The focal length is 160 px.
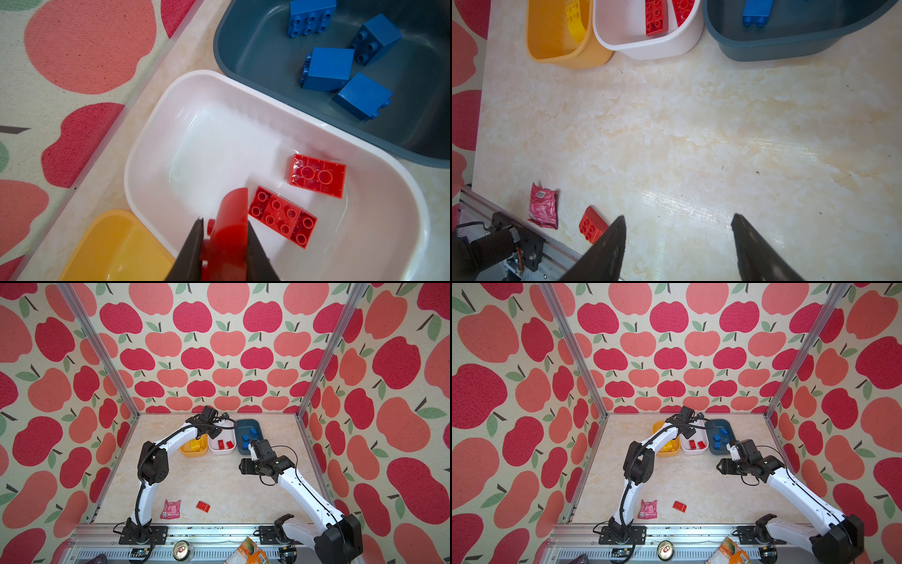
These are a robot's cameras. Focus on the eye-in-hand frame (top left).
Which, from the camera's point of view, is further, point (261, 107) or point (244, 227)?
point (261, 107)

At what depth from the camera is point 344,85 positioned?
0.177 meters

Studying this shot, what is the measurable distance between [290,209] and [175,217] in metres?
0.128

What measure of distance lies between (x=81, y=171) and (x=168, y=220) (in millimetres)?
263

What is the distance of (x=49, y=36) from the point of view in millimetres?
193

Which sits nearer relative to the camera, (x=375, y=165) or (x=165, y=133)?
(x=375, y=165)

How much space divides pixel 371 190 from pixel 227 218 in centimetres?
14.5

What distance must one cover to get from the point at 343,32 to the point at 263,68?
0.105 m

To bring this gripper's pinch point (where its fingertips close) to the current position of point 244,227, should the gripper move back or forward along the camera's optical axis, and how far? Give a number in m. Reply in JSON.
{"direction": "back", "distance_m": 0.022}

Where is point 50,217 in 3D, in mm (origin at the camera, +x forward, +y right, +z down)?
(308, -335, 146)

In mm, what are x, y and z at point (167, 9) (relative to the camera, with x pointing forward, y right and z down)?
(281, -97, -214)

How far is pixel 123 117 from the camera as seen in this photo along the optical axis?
298 mm

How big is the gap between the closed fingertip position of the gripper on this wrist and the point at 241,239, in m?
0.026

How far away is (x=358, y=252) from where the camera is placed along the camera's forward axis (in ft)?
0.462

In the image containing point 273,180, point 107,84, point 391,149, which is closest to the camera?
point 391,149

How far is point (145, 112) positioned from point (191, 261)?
24.9cm

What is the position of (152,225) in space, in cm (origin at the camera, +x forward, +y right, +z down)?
(15.5, -6.8, 8.1)

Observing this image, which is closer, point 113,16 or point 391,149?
point 391,149

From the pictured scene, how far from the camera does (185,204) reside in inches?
8.35

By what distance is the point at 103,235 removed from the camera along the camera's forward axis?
19.1 cm

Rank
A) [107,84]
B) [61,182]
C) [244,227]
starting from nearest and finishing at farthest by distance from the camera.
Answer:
[244,227], [107,84], [61,182]

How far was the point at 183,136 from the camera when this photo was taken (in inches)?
9.03

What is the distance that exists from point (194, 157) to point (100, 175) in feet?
0.587

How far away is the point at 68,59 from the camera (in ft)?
0.711

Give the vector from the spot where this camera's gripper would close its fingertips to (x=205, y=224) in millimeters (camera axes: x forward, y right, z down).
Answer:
(108, -20, 54)

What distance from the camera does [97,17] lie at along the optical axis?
0.713 ft

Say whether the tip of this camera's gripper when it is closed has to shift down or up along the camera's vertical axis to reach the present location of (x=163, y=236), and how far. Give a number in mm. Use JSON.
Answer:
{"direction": "down", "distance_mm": 38}
